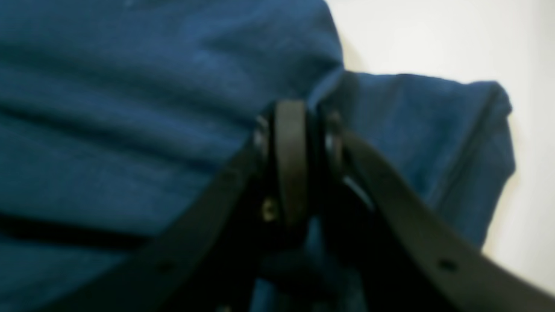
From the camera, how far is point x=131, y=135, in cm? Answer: 11.9 centimeters.
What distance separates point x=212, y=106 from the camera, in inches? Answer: 4.7 inches.
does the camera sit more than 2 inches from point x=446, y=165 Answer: Yes.
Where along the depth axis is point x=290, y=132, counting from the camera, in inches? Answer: 3.9 inches.
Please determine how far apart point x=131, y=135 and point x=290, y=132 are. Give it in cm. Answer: 5.8 centimeters.
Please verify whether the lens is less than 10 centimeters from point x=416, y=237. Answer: Yes.
